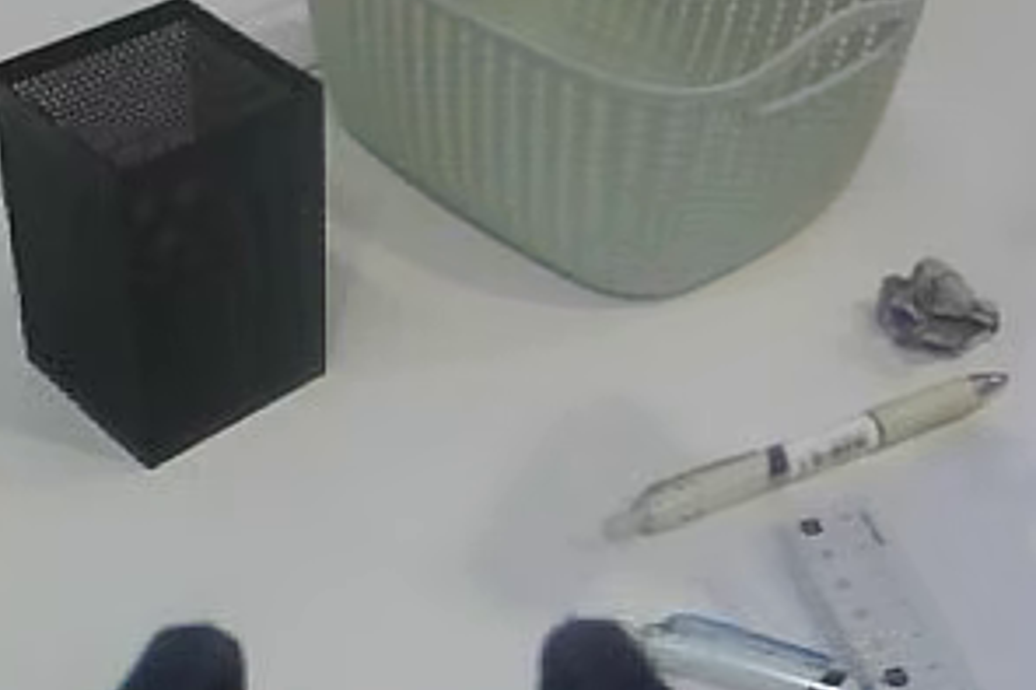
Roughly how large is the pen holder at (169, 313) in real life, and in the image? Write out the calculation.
True span: about 13.2 cm
Edge pixels: (144, 12), (202, 439)
Span in the image = sqrt((202 - 144)^2 + (439 - 12)^2) = 431 px
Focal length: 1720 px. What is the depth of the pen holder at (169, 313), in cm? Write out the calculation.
Distance = focal length * true span / span in the image = 1720 * 13.2 / 431 = 52.7 cm
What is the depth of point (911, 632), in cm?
45.4
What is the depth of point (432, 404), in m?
0.546
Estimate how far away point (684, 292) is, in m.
0.590
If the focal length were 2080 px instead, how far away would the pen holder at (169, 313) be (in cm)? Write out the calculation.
Distance = focal length * true span / span in the image = 2080 * 13.2 / 431 = 63.7 cm
